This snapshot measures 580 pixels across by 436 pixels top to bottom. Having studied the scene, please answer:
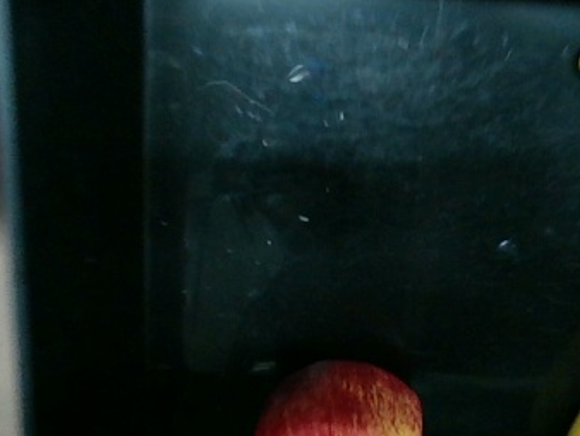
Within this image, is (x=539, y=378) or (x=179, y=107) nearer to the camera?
(x=179, y=107)

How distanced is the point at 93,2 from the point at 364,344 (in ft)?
0.557

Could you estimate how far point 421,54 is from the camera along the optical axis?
25.2 cm

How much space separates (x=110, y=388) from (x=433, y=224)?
141 mm

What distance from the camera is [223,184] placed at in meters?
0.269

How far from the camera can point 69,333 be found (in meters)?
0.212

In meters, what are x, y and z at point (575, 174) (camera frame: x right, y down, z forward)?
(0.114, -0.017, 0.261)

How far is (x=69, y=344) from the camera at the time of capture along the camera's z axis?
8.37 inches

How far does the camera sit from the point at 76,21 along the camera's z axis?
20.1 centimetres

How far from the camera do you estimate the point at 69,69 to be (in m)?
0.199

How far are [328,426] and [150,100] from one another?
14.0 centimetres

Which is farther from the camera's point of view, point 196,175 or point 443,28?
point 196,175

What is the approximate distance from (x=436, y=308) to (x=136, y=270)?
12.5 centimetres

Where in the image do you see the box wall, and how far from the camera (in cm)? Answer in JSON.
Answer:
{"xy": [72, 150], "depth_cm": 20.6}

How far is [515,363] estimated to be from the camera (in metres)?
0.283

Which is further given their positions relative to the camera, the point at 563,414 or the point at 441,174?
the point at 563,414

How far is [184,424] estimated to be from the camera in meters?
0.298

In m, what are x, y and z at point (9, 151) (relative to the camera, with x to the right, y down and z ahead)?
(-0.071, -0.017, 0.171)
